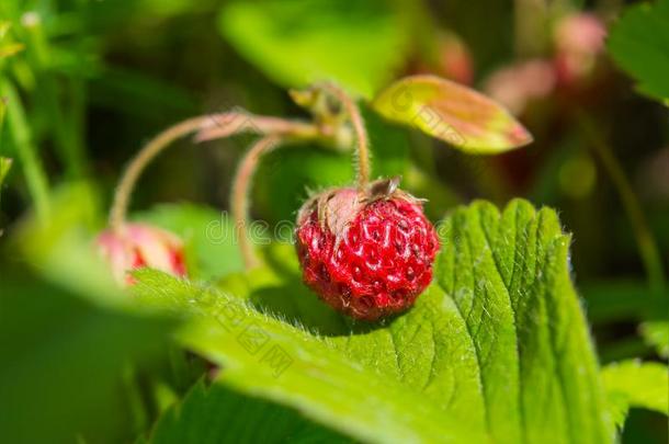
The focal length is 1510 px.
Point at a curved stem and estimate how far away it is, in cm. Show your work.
Location: (628, 203)
Edges: (582, 111), (664, 284)
Apparent size = sqrt((664 - 582)**2 + (284 - 111)**2) = 191 px
True size ~ 2.0 cm
Depth = focal length * true size / apparent size = 1510 * 2.0 / 191 = 15.8 cm
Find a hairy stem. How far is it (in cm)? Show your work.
Location: (204, 133)
Edges: (116, 188), (312, 124)
Apparent size = sqrt((312 - 116)**2 + (188 - 124)**2) = 206 px
True size ~ 2.0 cm
Depth = focal length * true size / apparent size = 1510 * 2.0 / 206 = 14.7 cm
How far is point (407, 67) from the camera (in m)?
0.190
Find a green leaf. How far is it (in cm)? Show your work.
Location: (452, 114)
Edges: (382, 91), (531, 140)
Apparent size = sqrt((531 - 382)**2 + (140 - 91)**2) = 157 px
True size ~ 1.4 cm
Depth = focal length * true size / apparent size = 1510 * 1.4 / 157 = 13.5 cm
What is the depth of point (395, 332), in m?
0.122
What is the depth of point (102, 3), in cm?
16.9
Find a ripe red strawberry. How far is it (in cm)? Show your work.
Location: (366, 249)
Edges: (297, 219), (431, 277)
Apparent size = sqrt((431 - 297)**2 + (277 - 219)**2) = 146 px
True size ~ 1.2 cm
Depth = focal length * true size / apparent size = 1510 * 1.2 / 146 = 12.4 cm
